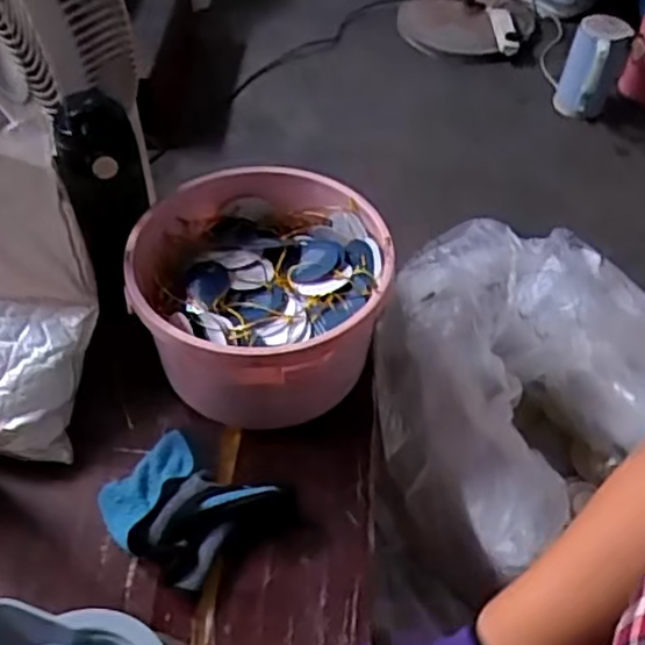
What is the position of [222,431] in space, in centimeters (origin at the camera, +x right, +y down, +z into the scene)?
(-9.3, 10.2, 70.6)

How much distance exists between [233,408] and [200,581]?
6.24 inches

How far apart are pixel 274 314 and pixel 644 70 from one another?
1.845m

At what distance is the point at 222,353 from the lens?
0.581 meters

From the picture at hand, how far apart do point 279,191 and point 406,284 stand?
193 millimetres

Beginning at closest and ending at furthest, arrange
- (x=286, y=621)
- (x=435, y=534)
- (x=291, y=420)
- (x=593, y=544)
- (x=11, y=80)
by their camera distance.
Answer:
(x=593, y=544)
(x=286, y=621)
(x=291, y=420)
(x=435, y=534)
(x=11, y=80)

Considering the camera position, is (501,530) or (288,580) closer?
(288,580)

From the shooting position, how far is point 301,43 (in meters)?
2.599

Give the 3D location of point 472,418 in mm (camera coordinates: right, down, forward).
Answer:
(147, 95, 756)

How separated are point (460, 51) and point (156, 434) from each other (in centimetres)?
204.4

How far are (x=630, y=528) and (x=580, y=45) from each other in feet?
6.025

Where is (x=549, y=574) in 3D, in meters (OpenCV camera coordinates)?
(0.125, 0.139, 0.418)

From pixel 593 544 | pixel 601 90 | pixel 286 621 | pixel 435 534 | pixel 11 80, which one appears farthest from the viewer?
pixel 601 90

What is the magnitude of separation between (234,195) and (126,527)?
0.325 meters

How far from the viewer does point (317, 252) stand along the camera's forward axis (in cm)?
69.7

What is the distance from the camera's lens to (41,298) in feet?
2.170

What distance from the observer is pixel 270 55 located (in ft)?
8.428

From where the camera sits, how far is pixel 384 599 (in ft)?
2.638

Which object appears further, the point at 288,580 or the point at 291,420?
the point at 291,420

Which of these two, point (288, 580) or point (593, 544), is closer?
point (593, 544)

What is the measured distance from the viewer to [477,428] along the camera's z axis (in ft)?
2.476

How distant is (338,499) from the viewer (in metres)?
0.642

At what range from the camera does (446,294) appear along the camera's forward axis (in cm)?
82.1
